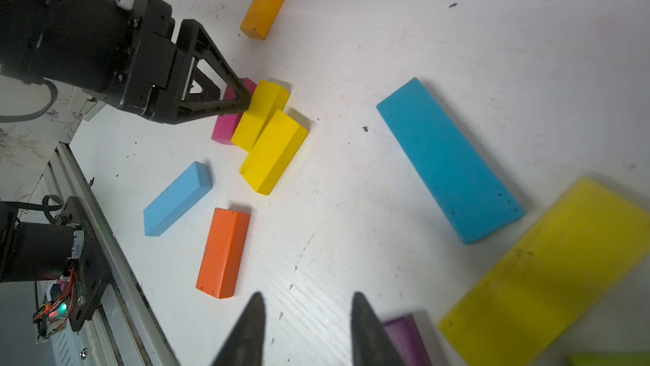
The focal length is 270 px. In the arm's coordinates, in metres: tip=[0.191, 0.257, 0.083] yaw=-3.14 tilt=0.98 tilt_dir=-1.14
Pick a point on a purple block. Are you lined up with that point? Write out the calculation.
Purple block: pixel (401, 329)
Where the gripper would land if it went straight down: (373, 294)
Offset right in the image ≈ 0.017 m
Offset up in the image ≈ -0.013 m
Image right, in the arm's axes = (cos(yaw), sin(yaw)) = (cos(-3.14), sin(-3.14)) = (-1.000, -0.002)
Image up, in the arm's axes = (-sin(yaw), cos(yaw)) = (0.002, -1.000)
Move = offset right × image right + offset up × image up = 0.017 × (-1.000, -0.002) + (-0.013) × (0.002, -1.000) = (-0.017, 0.013) m
Target = tip + move = (0.191, 0.257) + (-0.017, 0.013) = (0.174, 0.270) m
Distance to move = √((-0.017)² + 0.013²) = 0.021 m
Lined up (within 0.02 m)? 0.021 ≥ 0.02, so no
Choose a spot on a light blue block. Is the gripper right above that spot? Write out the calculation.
Light blue block: pixel (479, 206)
Where the gripper would land if it went straight down: (373, 294)
Offset right in the image ≈ 0.060 m
Offset up in the image ≈ 0.040 m
Image right, in the arm's axes = (cos(yaw), sin(yaw)) = (cos(-3.14), sin(-3.14)) = (-1.000, -0.002)
Image up, in the arm's axes = (-sin(yaw), cos(yaw)) = (0.002, -1.000)
Move = offset right × image right + offset up × image up = 0.060 × (-1.000, -0.002) + 0.040 × (0.002, -1.000) = (-0.060, -0.040) m
Target = tip + move = (0.191, 0.257) + (-0.060, -0.040) = (0.131, 0.217) m
Distance to move = √((-0.060)² + (-0.040)²) = 0.072 m
Lined up (within 0.02 m)? 0.072 ≥ 0.02, so no
